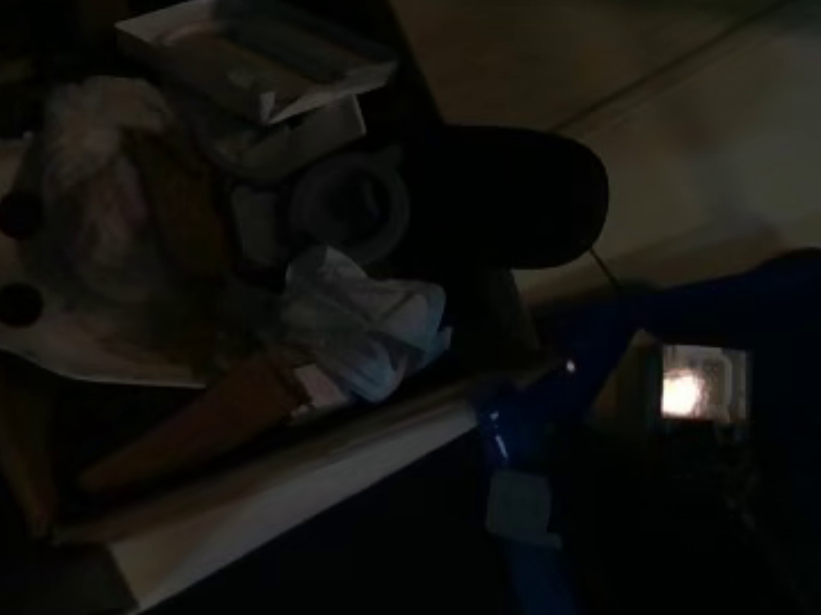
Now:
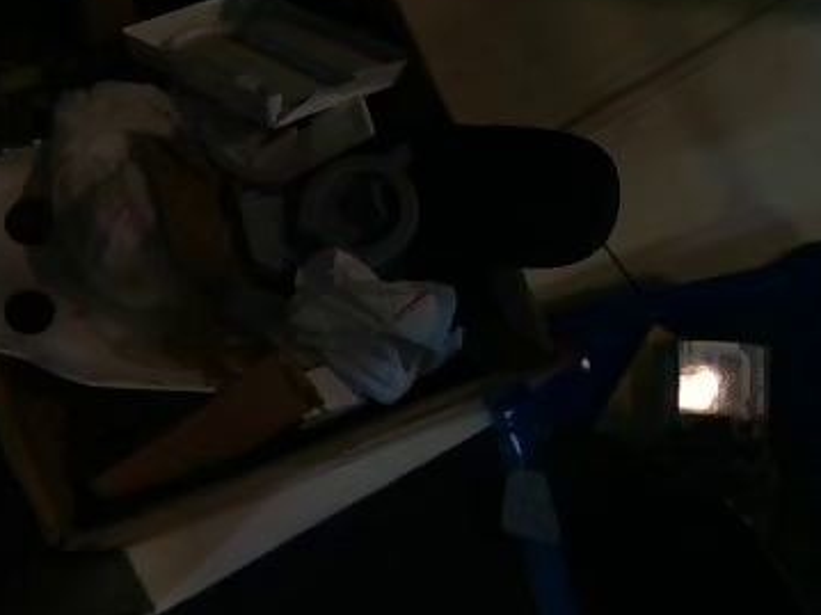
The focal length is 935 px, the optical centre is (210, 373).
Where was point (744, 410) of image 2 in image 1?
[726, 414]
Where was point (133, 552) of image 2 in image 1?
[118, 548]
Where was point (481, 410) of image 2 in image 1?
[467, 411]
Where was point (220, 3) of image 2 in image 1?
[213, 1]
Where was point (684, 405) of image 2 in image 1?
[667, 409]
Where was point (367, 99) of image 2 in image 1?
[358, 98]
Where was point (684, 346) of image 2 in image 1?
[668, 350]
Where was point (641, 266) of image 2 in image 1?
[626, 270]
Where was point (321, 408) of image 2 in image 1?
[309, 405]
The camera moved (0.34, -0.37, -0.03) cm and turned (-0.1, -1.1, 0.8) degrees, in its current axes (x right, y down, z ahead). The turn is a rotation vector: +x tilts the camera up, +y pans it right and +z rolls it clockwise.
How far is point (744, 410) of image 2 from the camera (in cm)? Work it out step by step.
In image 1: (726, 414)
Lens distortion: small
Corrected for the turn = (726, 414) rotated by (0.1, 1.1, -0.8) degrees = (750, 405)
Shift in x = 750 - 744 = 6 px, too small to triangulate
Depth ≈ 61.3 cm
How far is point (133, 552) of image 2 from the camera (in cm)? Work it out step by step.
In image 1: (118, 548)
Lens distortion: small
Corrected for the turn = (118, 548) rotated by (0.1, 1.1, -0.8) degrees = (139, 547)
Shift in x = 139 - 133 = 6 px, too small to triangulate
Depth ≈ 69.9 cm
